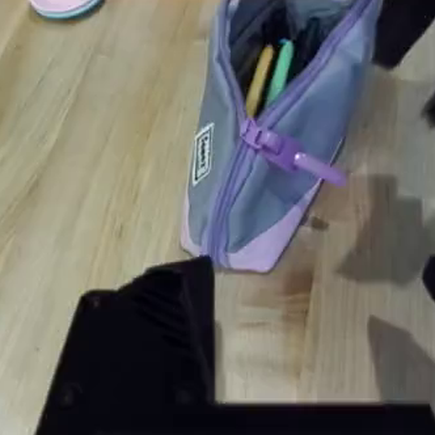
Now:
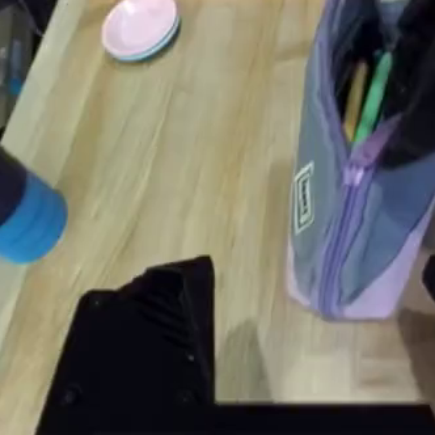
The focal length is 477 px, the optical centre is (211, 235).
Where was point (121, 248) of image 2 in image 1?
[24, 194]
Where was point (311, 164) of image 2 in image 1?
[211, 124]
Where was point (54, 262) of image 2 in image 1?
out of view
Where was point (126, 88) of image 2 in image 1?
[47, 44]
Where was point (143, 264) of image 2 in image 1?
[45, 210]
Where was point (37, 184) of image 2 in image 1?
out of view
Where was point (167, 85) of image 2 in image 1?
[88, 46]
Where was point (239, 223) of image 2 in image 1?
[143, 180]
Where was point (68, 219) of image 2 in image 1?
out of view
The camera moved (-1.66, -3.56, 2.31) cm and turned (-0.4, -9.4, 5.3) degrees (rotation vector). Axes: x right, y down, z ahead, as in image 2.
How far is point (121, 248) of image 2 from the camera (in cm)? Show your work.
Same point in image 1: (24, 194)
Lens distortion: small
With the camera's turn undone = (24, 194) rotated by (0.4, 9.4, -5.3) degrees = (106, 206)
Disparity in y = 206 - 248 = -42 px
Pixels from centre = 206 - 235 = -29 px
Depth = (focal length · move down - pixels from centre · move ahead) / disparity = (477 · (-3.56) - (-29) · 2.31) / (-42) = (-1698.12 - (-66.99)) / (-42) = -1631.13 / (-42) = 38.8 cm
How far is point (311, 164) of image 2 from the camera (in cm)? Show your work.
Same point in image 1: (211, 124)
Lens distortion: small
With the camera's turn undone = (211, 124) rotated by (0.4, 9.4, -5.3) degrees = (279, 116)
Disparity in y = 116 - 164 = -48 px
Pixels from centre = 116 - 235 = -119 px
Depth = (focal length · move down - pixels from centre · move ahead) / disparity = (477 · (-3.56) - (-119) · 2.31) / (-48) = (-1698.12 - (-274.89)) / (-48) = -1423.23 / (-48) = 29.7 cm
